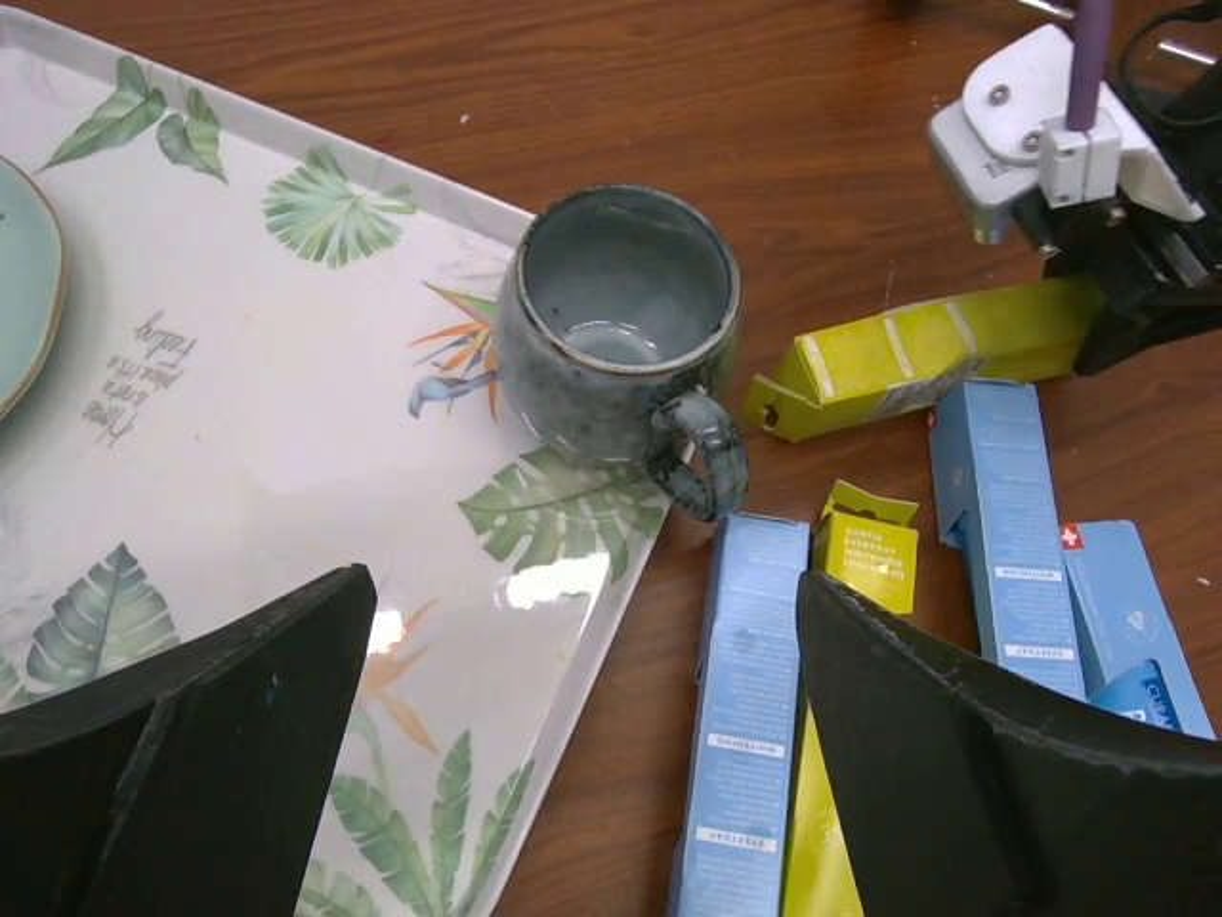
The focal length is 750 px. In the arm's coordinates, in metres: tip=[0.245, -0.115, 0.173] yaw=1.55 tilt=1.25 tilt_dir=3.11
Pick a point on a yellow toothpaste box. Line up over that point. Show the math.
Yellow toothpaste box: pixel (888, 363)
Where the gripper would land: (577, 681)
Error right in the image ≈ 0.124 m
Error up in the image ≈ 0.122 m
Image right, in the arm's axes = (cos(yaw), sin(yaw)) = (cos(1.55), sin(1.55)) = (0.021, 1.000)
Image up, in the arm's axes = (-sin(yaw), cos(yaw)) = (-1.000, 0.021)
Move = error right * image right + error up * image up = 0.124 * (0.021, 1.000) + 0.122 * (-1.000, 0.021) = (-0.119, 0.127) m
New position = tip + move = (0.245, -0.115) + (-0.119, 0.127) = (0.126, 0.012) m
Distance to move = sqrt((-0.119)^2 + 0.127^2) = 0.174 m
Lined up to begin with (within 0.02 m)? 0.174 >= 0.02, so no
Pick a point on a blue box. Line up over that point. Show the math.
Blue box: pixel (995, 501)
Where the gripper would land: (577, 681)
Error right in the image ≈ 0.168 m
Error up in the image ≈ 0.069 m
Image right, in the arm's axes = (cos(yaw), sin(yaw)) = (cos(1.55), sin(1.55)) = (0.021, 1.000)
Image up, in the arm's axes = (-sin(yaw), cos(yaw)) = (-1.000, 0.021)
Move = error right * image right + error up * image up = 0.168 * (0.021, 1.000) + 0.069 * (-1.000, 0.021) = (-0.065, 0.169) m
New position = tip + move = (0.245, -0.115) + (-0.065, 0.169) = (0.180, 0.054) m
Distance to move = sqrt((-0.065)^2 + 0.169^2) = 0.181 m
Lined up to begin with (within 0.02 m)? 0.181 >= 0.02, so no
